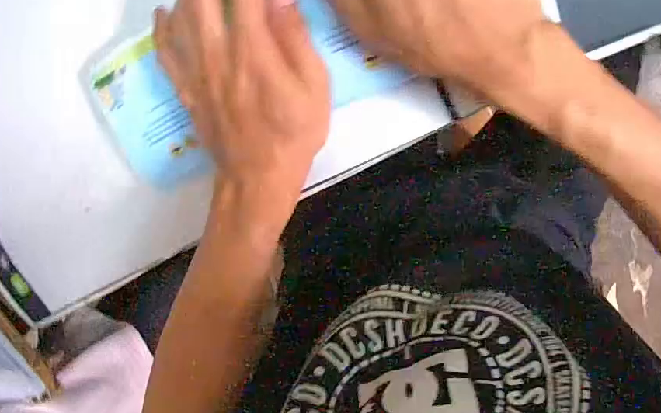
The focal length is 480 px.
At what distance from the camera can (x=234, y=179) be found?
0.927 ft

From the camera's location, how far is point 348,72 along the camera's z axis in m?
0.275

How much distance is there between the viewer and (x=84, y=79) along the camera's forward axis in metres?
0.335

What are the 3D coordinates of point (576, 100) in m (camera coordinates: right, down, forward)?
(0.118, -0.052, 0.206)

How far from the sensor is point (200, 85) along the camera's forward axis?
267mm

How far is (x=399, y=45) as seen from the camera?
0.222 m

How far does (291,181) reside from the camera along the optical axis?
0.935 ft

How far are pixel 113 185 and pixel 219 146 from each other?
0.506 ft

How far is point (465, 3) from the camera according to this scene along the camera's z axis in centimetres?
20.2

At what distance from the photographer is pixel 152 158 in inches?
13.22

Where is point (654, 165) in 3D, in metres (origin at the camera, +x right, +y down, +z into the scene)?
(0.169, -0.022, 0.207)

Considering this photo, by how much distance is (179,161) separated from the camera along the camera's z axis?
333 millimetres

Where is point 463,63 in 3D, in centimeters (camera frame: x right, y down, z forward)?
(6.3, -6.9, 21.4)
